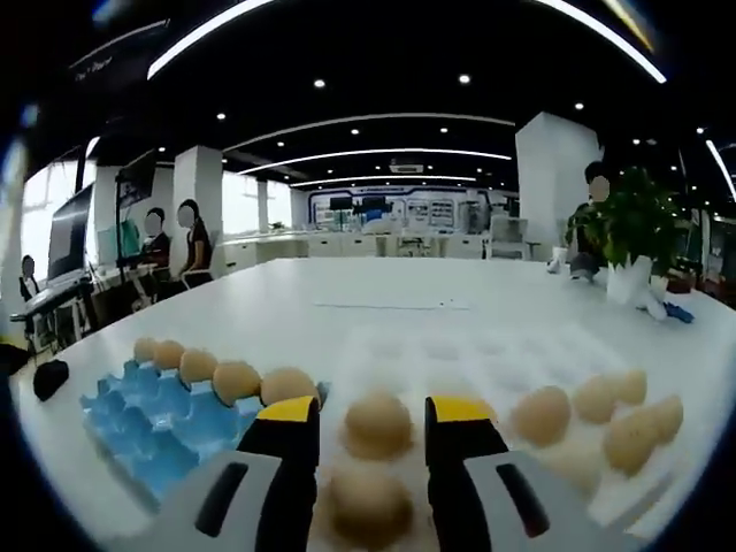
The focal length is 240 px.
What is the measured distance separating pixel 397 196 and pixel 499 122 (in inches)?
117.20

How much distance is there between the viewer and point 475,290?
520 mm

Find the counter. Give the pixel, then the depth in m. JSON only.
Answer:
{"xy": [390, 305], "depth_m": 0.437}

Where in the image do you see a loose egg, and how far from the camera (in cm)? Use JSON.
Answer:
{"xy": [378, 422], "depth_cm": 11.2}

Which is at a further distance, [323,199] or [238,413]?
[323,199]

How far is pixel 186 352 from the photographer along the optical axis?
154 millimetres

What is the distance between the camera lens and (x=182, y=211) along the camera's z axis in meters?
1.59

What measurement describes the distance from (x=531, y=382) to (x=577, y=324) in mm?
263

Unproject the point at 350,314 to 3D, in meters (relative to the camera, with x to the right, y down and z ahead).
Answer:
(-0.036, 0.048, 0.399)

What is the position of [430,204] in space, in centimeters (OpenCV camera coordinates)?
(138.7, -192.8, 540.2)

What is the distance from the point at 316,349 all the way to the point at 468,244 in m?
2.51

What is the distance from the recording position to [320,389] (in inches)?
6.54

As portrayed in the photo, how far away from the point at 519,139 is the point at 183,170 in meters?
5.64

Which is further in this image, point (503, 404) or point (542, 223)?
point (542, 223)

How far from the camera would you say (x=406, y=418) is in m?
0.12

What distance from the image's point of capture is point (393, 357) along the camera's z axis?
213 mm

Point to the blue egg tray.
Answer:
(150, 431)

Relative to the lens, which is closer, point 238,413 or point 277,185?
point 238,413

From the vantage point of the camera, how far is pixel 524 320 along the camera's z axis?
13.43 inches

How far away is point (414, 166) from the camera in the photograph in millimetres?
5110
